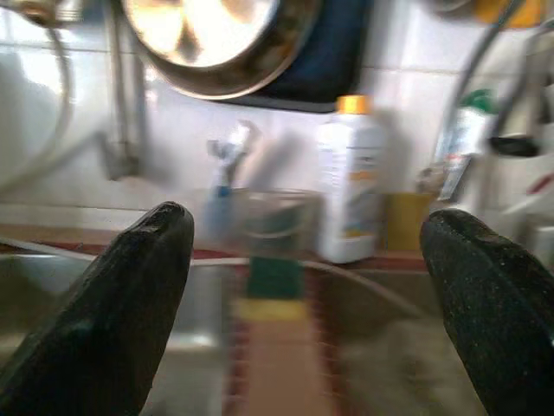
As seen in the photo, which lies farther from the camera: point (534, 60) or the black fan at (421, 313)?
Not in view

How far does point (166, 174) lie from the point of view of this shot (cm)? No need to be exact. Leave out the unit.
54

Do you have the hanging pan in sight?
Yes

Point to a white bottle.
(351, 182)

In this picture, how far from the camera is point (254, 13) (cm)? No need to be exact. Leave out the unit.
40

